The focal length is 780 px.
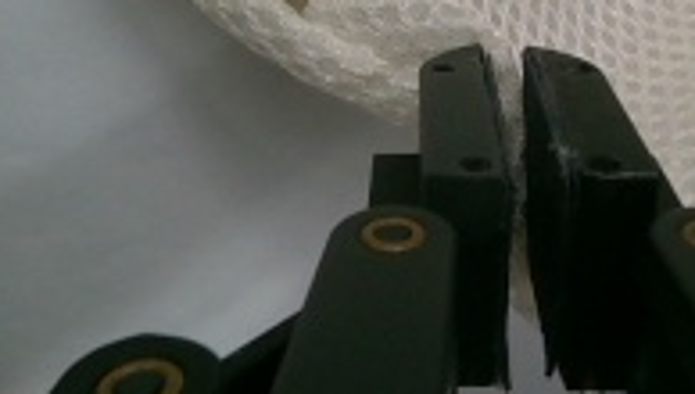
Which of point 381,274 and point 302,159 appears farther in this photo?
point 302,159

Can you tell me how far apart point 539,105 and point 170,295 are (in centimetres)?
6.7

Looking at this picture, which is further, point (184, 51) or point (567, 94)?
point (184, 51)

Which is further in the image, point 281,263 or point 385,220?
point 281,263

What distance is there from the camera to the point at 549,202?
84 millimetres

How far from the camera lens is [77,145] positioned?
129 millimetres

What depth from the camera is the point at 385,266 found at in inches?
2.79

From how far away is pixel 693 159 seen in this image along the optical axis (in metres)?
0.131

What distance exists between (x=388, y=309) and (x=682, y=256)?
0.027 metres

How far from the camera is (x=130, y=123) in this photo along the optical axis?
131 millimetres

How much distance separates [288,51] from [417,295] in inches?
2.08

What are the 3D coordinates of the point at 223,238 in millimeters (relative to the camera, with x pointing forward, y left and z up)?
(130, 19, -6)

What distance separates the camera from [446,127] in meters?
0.087

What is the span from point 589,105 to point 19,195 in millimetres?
87

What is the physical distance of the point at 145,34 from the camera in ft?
0.440

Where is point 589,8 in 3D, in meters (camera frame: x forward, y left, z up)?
(0.144, -0.047, 0.036)

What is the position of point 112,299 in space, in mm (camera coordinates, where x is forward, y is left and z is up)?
(126, 35, -15)

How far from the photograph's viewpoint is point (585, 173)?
7.7 cm

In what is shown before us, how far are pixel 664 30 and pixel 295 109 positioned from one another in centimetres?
7.6

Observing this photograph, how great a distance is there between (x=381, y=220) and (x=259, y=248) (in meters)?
0.057

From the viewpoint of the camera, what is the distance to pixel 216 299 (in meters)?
0.128
